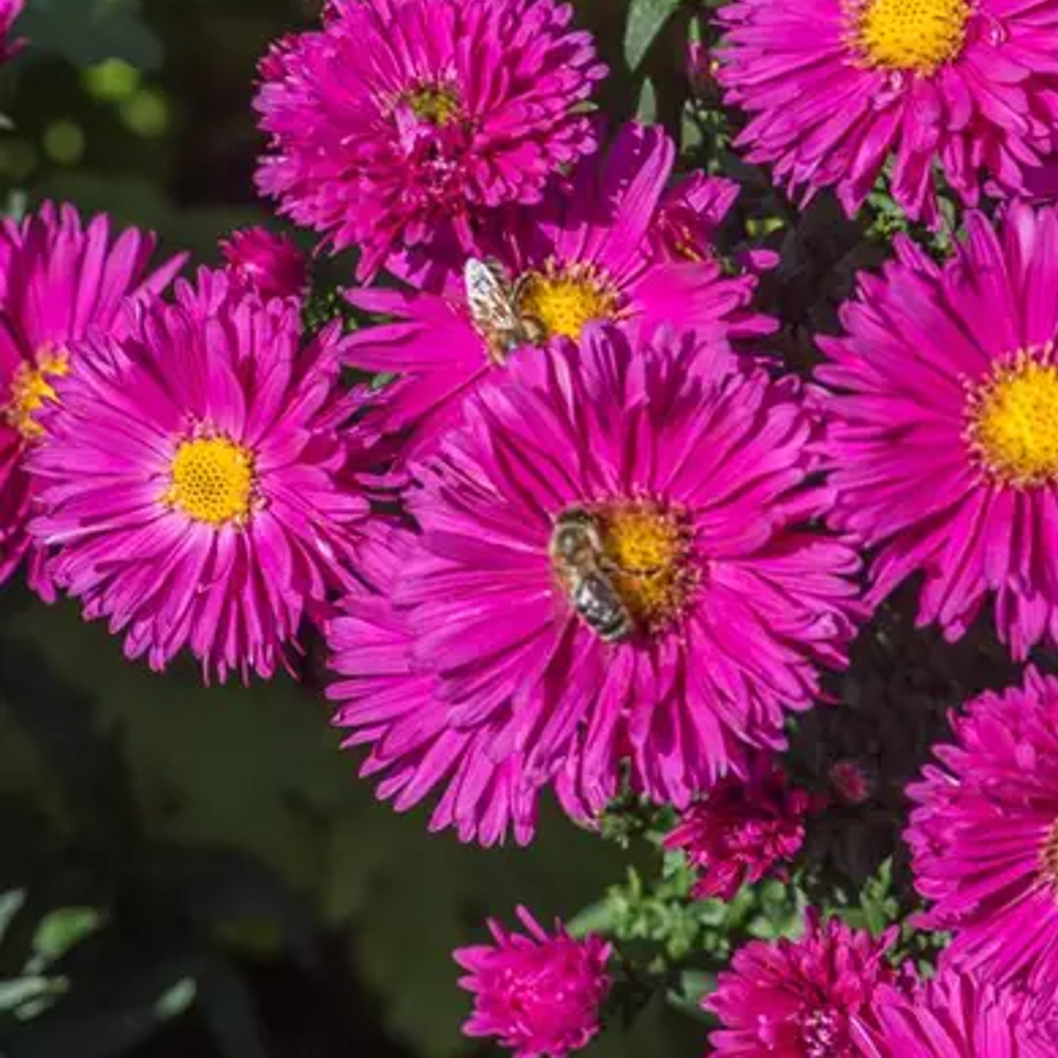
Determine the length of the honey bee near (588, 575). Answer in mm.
12 millimeters, roughly.
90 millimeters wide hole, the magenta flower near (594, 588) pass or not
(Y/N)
Y.
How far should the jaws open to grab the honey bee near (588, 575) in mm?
Maybe 4 millimeters.
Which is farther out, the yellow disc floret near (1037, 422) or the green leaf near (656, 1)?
I'd go with the green leaf.
